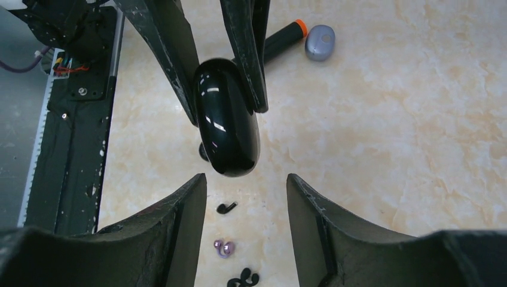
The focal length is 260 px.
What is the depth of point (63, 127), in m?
0.45
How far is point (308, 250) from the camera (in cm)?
9.5
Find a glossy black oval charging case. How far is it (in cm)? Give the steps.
Position in the image: (226, 113)
Edges: (212, 59), (240, 176)
Apparent size = sqrt((240 - 212)^2 + (176 - 59)^2) = 120 px
Physical size ≈ 4.9 cm
Distance = focal length * physical size / apparent size = 260 * 4.9 / 120 = 10.6 cm
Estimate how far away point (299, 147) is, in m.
0.41
